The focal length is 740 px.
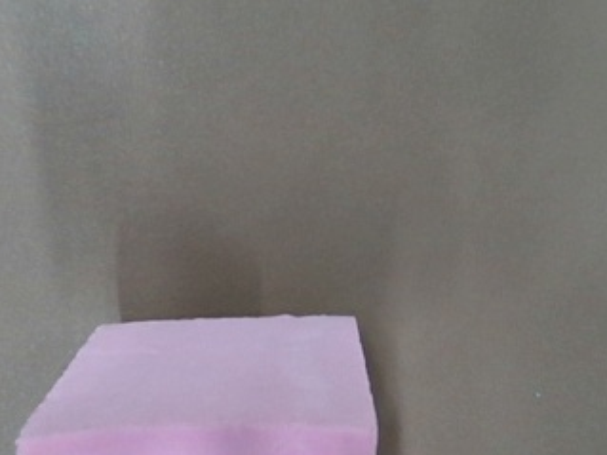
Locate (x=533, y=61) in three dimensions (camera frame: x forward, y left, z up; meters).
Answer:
(0.188, -0.057, 0.041)

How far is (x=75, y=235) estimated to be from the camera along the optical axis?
18.5cm

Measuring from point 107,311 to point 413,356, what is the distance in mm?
82

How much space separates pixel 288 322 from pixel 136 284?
0.04m

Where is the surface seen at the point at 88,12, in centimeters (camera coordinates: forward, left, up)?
(17.7, 5.2, 5.2)

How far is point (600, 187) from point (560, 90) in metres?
0.03

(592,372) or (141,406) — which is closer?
(141,406)

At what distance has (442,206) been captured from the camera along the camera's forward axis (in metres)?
0.19

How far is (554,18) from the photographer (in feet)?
0.61

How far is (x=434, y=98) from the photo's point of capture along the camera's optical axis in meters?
0.19

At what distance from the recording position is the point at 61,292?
0.19 metres

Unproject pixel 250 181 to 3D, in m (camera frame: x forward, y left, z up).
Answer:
(0.187, 0.014, 0.011)

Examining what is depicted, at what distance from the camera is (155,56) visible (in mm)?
180

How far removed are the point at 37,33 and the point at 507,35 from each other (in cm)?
11.6

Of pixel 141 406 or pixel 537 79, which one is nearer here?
pixel 141 406

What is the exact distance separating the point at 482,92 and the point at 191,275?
0.286ft

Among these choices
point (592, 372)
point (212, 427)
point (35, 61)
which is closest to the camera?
point (212, 427)

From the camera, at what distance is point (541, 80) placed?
0.620 feet

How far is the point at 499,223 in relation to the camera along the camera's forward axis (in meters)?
0.20

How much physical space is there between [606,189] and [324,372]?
97mm

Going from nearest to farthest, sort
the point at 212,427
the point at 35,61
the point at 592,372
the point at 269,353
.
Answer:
1. the point at 212,427
2. the point at 269,353
3. the point at 35,61
4. the point at 592,372

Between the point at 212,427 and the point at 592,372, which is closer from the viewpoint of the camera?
the point at 212,427

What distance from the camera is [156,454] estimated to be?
124 millimetres
